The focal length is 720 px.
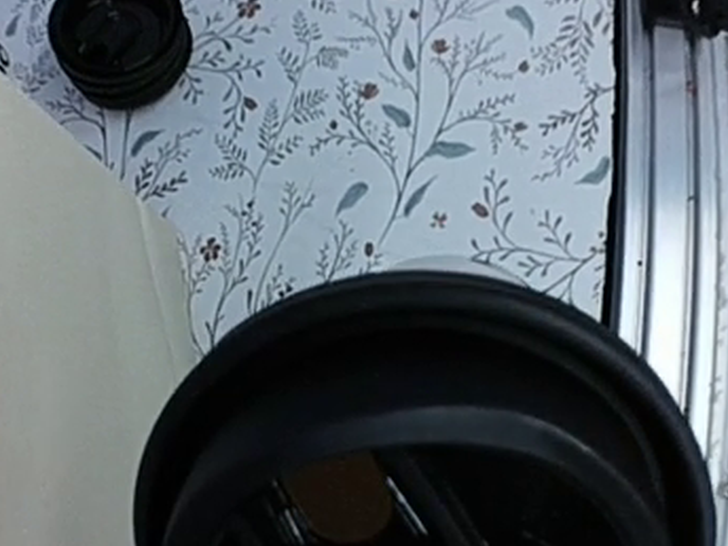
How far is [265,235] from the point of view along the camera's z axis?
443 millimetres

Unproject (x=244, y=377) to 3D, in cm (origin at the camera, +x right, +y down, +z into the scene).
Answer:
(-1.7, 1.5, 9.9)

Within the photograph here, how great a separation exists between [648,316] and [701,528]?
1.072ft

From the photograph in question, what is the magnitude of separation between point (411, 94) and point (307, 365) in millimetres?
381

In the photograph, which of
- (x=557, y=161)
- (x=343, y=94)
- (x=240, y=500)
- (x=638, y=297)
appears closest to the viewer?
(x=240, y=500)

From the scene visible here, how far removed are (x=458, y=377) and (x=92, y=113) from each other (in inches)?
18.38

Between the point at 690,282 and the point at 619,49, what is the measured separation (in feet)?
0.55

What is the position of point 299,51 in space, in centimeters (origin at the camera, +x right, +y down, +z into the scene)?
(-4.5, -14.9, 47.3)

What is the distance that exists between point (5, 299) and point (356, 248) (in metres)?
0.24

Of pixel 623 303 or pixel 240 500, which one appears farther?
pixel 623 303

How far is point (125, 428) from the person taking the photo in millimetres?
304

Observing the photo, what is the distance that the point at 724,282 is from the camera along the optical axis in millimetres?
394

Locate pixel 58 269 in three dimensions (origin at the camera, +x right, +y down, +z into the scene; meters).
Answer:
(-0.124, -0.001, 0.276)

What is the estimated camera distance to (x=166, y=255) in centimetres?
41.9

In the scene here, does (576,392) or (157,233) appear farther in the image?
(157,233)

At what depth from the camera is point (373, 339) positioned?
96 millimetres

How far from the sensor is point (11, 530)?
203 millimetres

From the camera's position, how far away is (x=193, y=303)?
439 mm

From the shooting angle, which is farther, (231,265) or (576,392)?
(231,265)

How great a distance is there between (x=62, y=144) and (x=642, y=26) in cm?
36.7

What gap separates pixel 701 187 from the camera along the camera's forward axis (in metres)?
0.41

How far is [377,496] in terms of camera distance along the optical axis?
90 millimetres

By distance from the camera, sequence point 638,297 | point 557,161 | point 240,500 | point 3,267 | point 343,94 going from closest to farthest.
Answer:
point 240,500 → point 3,267 → point 638,297 → point 557,161 → point 343,94
